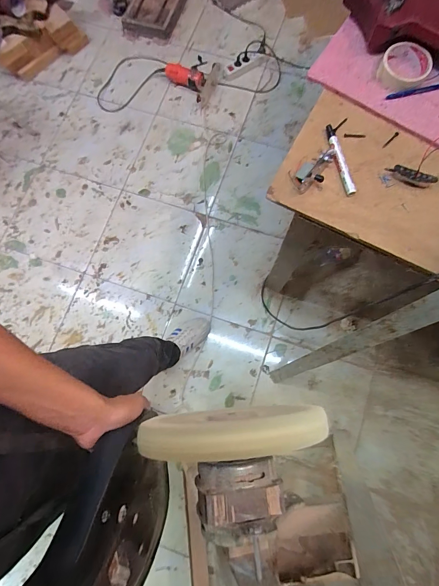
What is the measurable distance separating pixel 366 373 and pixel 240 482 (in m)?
0.92

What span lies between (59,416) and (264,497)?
28.0cm

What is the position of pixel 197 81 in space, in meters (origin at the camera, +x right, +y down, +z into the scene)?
(-0.094, -0.922, 1.418)

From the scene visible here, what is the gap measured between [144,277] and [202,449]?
101.4cm

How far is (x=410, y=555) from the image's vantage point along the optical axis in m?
1.00

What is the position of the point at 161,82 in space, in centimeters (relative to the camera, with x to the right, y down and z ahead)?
(-25.7, -94.6, 146.5)

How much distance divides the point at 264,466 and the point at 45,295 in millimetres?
1179

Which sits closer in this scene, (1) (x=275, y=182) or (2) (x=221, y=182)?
(1) (x=275, y=182)

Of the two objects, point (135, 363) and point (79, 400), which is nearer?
point (79, 400)

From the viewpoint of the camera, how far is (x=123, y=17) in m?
1.50

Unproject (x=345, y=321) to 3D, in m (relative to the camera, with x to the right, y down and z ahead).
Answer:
(0.450, 0.104, 1.120)

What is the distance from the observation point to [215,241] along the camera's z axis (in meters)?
1.32

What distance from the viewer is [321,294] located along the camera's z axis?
4.015 feet

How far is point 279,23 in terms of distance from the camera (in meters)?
1.60

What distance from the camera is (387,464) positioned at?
41.88 inches

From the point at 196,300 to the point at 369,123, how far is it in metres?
0.84

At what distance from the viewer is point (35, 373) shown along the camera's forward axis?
37.6cm

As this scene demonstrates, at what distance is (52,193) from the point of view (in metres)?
1.39

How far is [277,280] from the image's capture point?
1.11 m

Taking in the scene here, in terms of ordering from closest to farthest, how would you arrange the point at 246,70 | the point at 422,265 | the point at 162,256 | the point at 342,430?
the point at 422,265, the point at 342,430, the point at 162,256, the point at 246,70

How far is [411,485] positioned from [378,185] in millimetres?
1028

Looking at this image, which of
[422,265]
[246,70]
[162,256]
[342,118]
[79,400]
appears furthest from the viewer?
[246,70]

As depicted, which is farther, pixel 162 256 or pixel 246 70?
pixel 246 70
